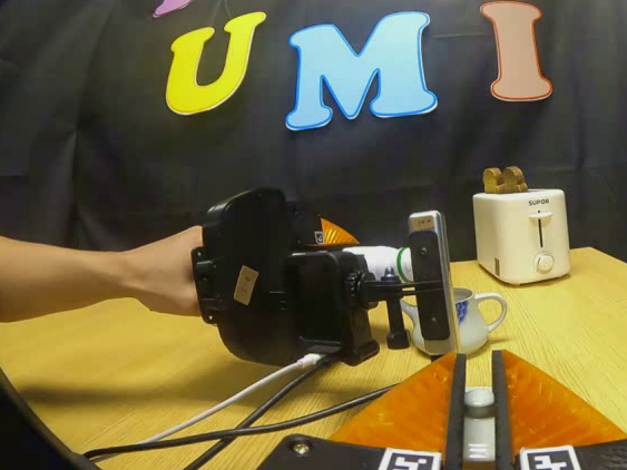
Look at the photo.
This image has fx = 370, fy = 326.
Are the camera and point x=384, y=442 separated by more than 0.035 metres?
Yes.
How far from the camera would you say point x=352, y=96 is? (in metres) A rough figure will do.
Along the camera's viewing axis, point x=352, y=96 is 0.76 metres out.
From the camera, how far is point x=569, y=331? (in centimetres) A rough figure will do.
The camera sees point x=569, y=331 at a depth of 28 centimetres.
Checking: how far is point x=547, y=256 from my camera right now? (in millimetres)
Point x=547, y=256 is at a depth of 450 millimetres.
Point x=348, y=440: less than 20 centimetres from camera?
Yes.
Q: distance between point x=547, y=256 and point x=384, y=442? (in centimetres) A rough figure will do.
Going straight from point x=547, y=256 to point x=384, y=442 covers 50 centimetres.
